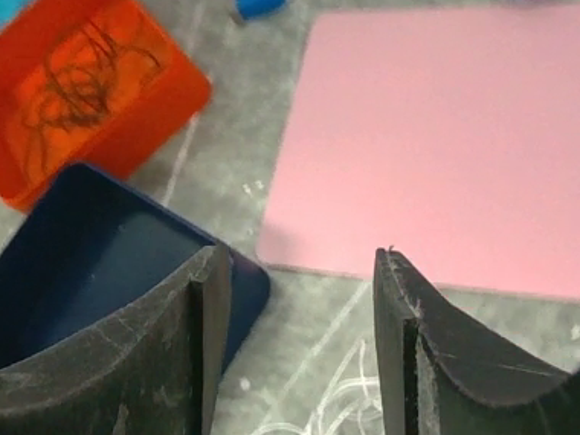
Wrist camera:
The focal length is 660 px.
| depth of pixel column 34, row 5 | 606 mm. |
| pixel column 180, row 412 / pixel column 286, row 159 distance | 409 mm. |
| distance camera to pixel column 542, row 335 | 391 mm. |
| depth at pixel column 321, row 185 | 484 mm. |
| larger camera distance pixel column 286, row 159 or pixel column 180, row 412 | Pixel column 286, row 159. |
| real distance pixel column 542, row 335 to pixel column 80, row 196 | 359 mm. |
